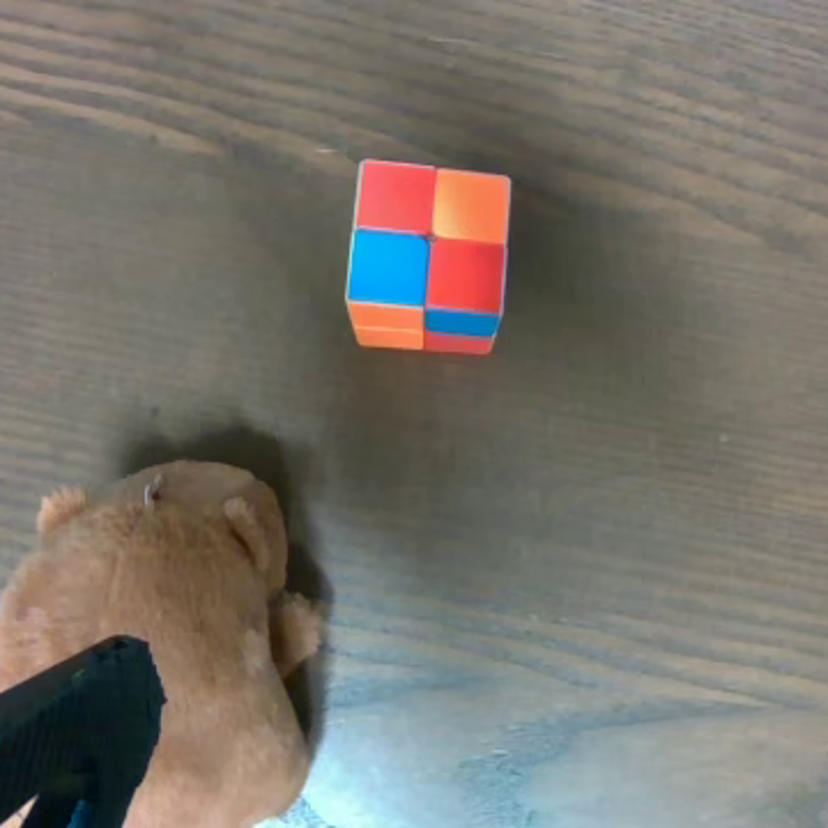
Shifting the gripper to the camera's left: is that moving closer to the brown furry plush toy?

yes

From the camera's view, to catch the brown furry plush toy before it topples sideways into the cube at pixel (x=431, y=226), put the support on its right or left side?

right

